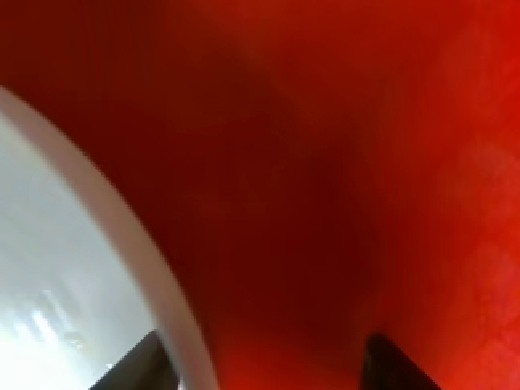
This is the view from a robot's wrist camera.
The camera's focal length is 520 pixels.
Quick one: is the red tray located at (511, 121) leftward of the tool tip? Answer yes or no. No
